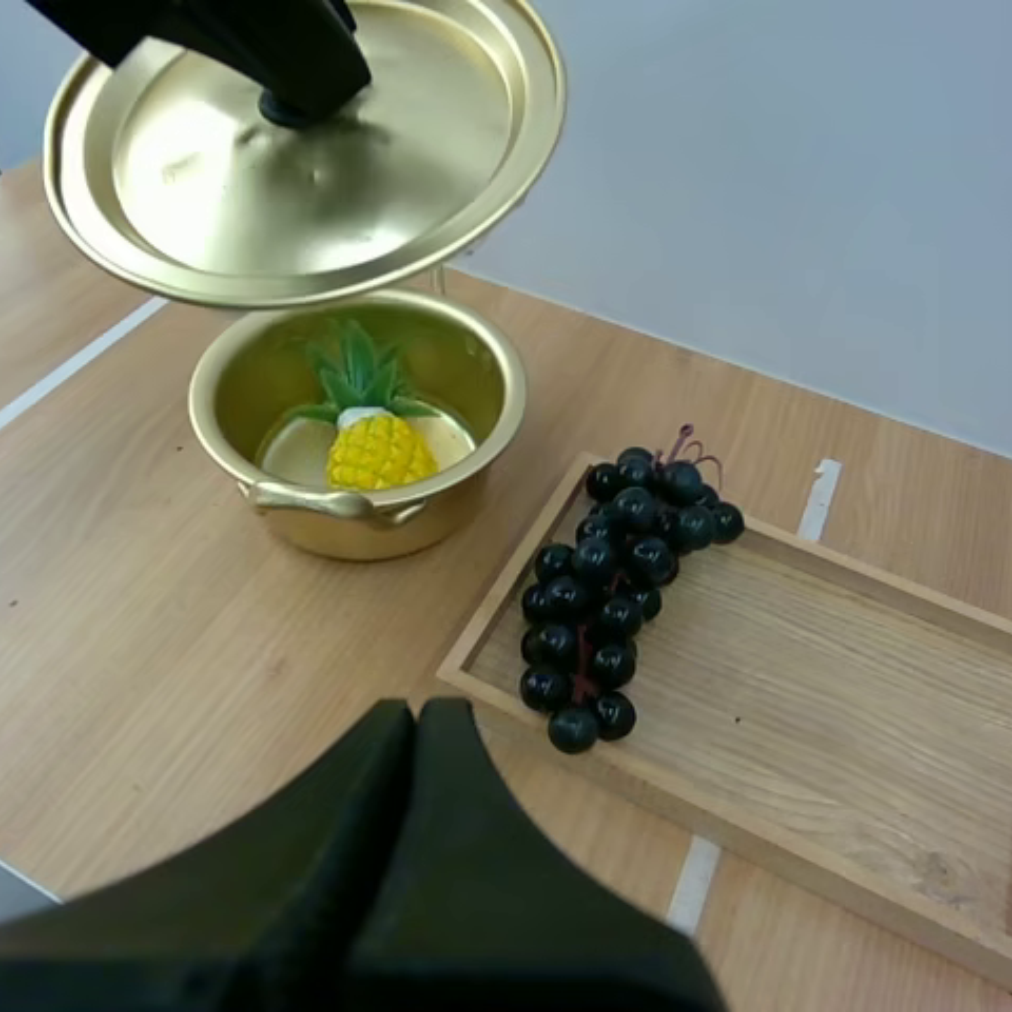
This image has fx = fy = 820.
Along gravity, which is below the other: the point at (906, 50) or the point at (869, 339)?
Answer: the point at (869, 339)
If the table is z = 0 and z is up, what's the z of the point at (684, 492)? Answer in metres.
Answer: around 0.064m
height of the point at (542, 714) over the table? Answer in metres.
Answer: around 0.026m
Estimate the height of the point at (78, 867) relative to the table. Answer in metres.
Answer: around 0.000m
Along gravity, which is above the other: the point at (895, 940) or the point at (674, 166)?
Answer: the point at (674, 166)
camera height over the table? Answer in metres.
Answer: around 0.347m
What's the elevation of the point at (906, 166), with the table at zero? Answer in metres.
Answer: around 0.153m
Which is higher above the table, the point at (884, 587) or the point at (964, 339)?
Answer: the point at (964, 339)
